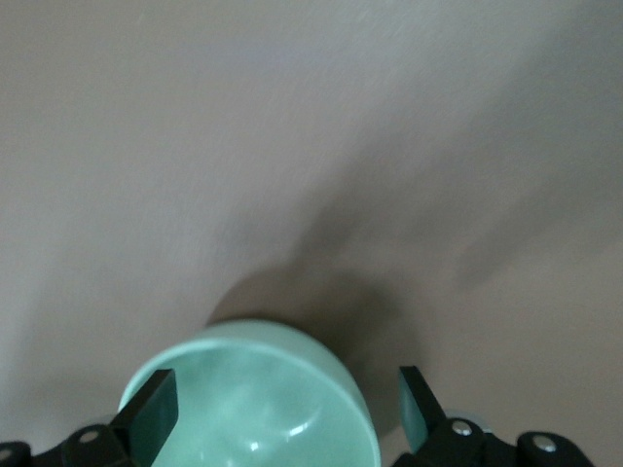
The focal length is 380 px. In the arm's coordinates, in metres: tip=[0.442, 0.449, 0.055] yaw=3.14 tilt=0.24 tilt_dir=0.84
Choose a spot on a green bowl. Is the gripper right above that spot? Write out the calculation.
Green bowl: pixel (267, 398)
Going straight down, the gripper lands at: (310, 308)
Error right in the image ≈ -0.024 m
Error up in the image ≈ -0.054 m
Image right, in the arm's axes = (cos(yaw), sin(yaw)) = (cos(3.14), sin(3.14)) = (-1.000, 0.002)
Image up, in the arm's axes = (-sin(yaw), cos(yaw)) = (-0.002, -1.000)
Move = error right × image right + error up × image up = -0.024 × (-1.000, 0.002) + (-0.054) × (-0.002, -1.000) = (0.024, 0.054) m
Target = tip + move = (0.442, 0.449) + (0.024, 0.054) = (0.466, 0.503) m
Distance to move = √(0.024² + 0.054²) = 0.059 m
Lined up (within 0.02 m)? 0.059 ≥ 0.02, so no
